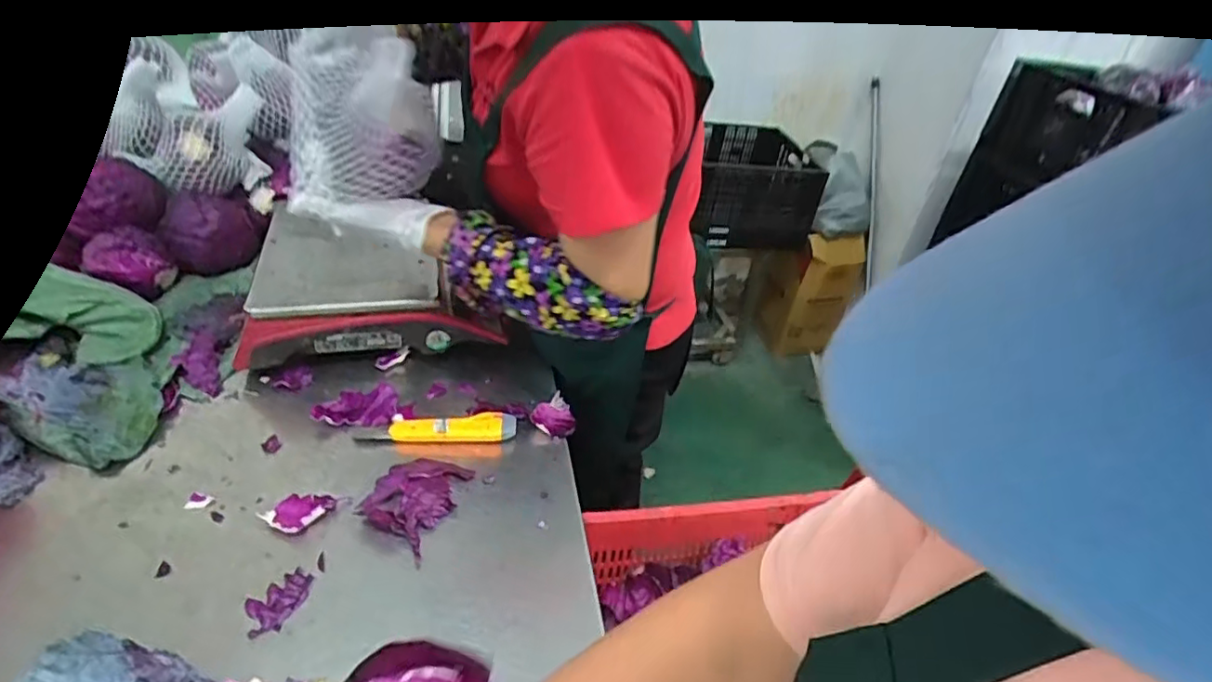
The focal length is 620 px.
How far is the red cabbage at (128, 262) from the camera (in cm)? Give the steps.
Endpoints: (87, 242), (177, 278)
Real size: about 12.1 cm
Size in the image = sqrt((177 - 87)^2 + (278 - 242)^2) = 97 px
Distance = focal length * real size / size in the image = 620 * 12.1 / 97 = 77.3 cm
